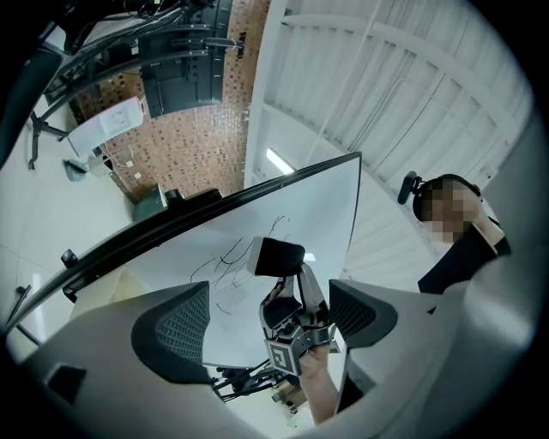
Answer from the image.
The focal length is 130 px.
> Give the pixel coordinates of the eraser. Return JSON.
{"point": [279, 255]}
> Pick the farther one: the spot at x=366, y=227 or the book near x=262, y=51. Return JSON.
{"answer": null}
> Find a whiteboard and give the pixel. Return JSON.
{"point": [256, 224]}
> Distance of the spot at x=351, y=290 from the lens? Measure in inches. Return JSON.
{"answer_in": 2.5}
